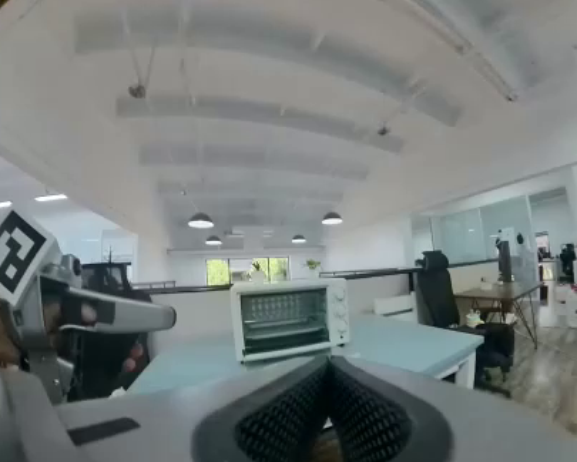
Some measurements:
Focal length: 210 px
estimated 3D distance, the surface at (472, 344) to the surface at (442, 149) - 3.94 m.
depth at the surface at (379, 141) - 3.93 m.
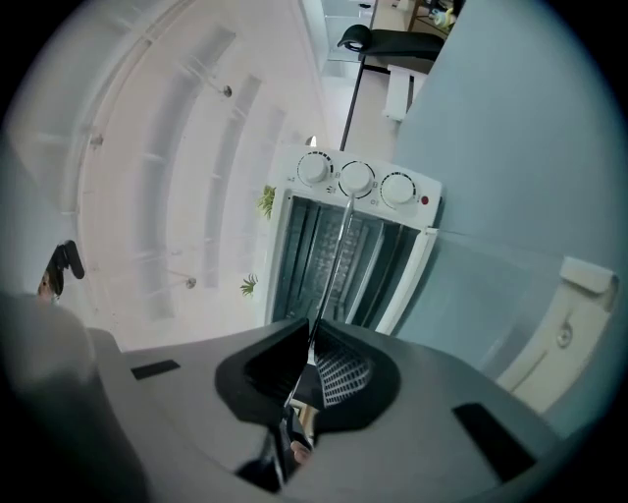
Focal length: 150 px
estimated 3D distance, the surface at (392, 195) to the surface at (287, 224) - 0.17 m.
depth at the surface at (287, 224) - 0.24 m.
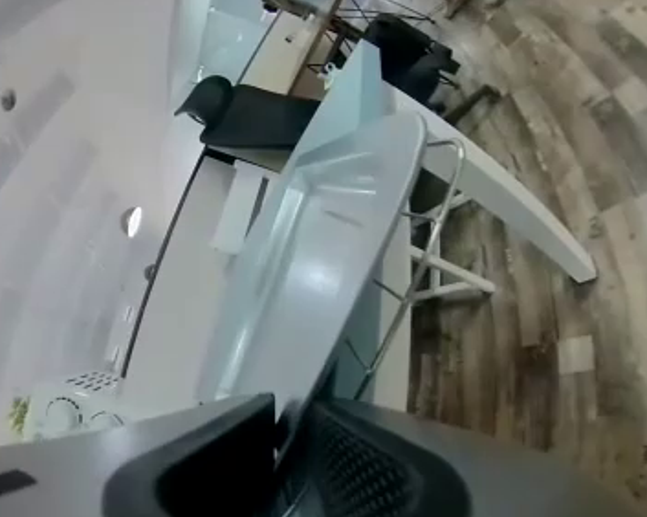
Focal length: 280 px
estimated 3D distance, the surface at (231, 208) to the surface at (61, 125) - 3.88 m.
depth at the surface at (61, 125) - 2.55 m.
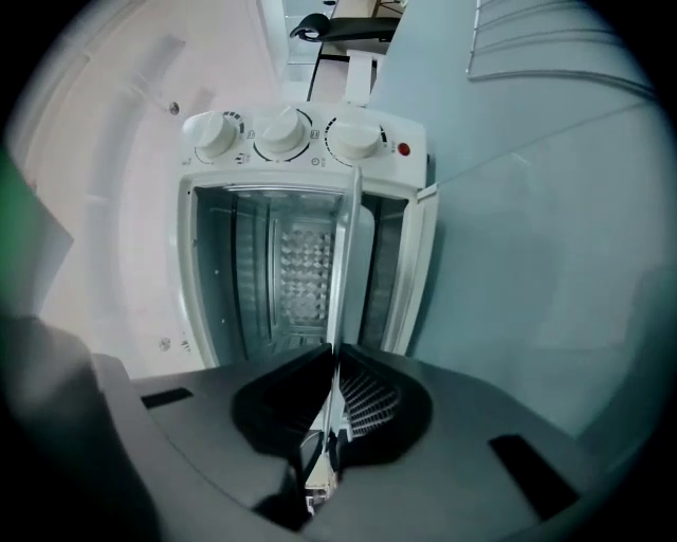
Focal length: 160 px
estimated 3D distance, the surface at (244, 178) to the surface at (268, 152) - 0.03 m.
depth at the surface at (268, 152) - 0.11 m.
